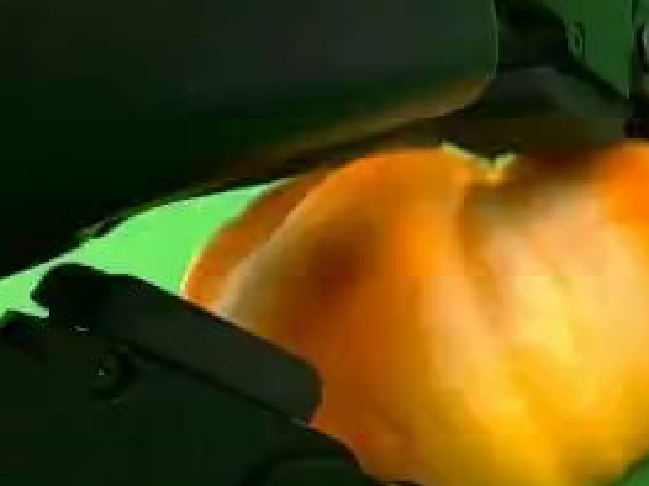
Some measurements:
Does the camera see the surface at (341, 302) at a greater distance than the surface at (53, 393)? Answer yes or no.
yes
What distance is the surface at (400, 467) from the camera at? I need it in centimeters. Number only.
13
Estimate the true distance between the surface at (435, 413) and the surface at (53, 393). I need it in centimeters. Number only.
6
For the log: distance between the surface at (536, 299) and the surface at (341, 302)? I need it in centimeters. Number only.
3
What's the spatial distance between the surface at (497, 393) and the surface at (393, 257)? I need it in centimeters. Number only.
2
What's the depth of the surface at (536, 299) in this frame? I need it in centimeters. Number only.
13
